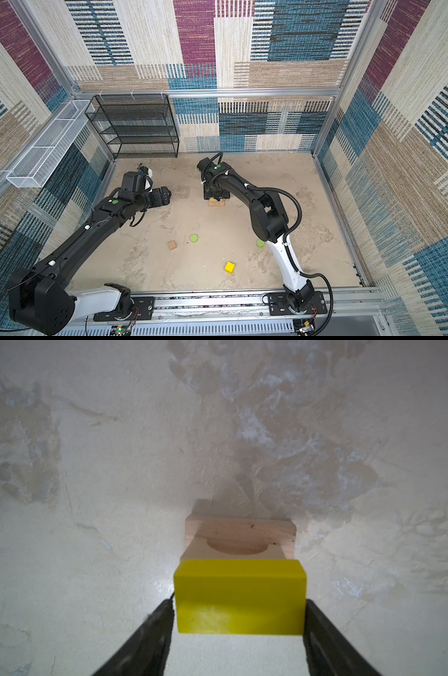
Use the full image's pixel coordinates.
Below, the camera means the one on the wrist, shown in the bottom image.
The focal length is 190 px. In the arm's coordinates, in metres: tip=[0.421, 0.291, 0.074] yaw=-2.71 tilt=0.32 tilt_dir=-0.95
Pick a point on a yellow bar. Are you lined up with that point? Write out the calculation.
Yellow bar: at (239, 595)
Going straight down, the gripper lands at: (235, 613)
Error right in the image ≈ 0.003 m
Error up in the image ≈ 0.013 m
Image right, in the arm's axes = (cos(yaw), sin(yaw)) = (cos(-2.71), sin(-2.71)) = (-0.908, -0.418)
Image up, in the arm's axes = (-sin(yaw), cos(yaw)) = (0.418, -0.908)
Move = error right · image right + error up · image up = 0.003 · (-0.908, -0.418) + 0.013 · (0.418, -0.908) = (0.003, -0.013) m
Goal = tip + move = (0.421, 0.291) + (0.003, -0.013) = (0.424, 0.278) m
Distance to move = √(0.003² + (-0.013)²) = 0.013 m
Lined up (within 0.02 m)? 0.013 < 0.02, so yes
